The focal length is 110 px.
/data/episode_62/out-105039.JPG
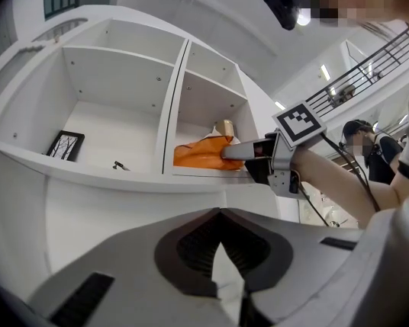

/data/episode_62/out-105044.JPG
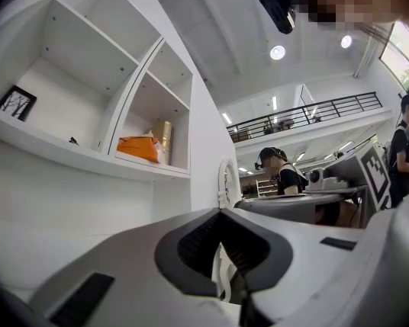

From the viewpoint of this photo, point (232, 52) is 101.0 inches away.
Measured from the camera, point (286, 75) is 112.3 inches away.
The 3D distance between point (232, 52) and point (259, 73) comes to 48.0 inches.
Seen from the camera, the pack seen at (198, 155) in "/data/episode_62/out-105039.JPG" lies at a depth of 9.8 inches.
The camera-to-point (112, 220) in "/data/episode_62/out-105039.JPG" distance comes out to 11.3 inches.
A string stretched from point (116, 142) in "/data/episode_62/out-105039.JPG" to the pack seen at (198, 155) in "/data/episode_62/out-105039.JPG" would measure 12.6 inches.
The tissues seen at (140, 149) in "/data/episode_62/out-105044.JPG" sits 11.3 inches from the camera.
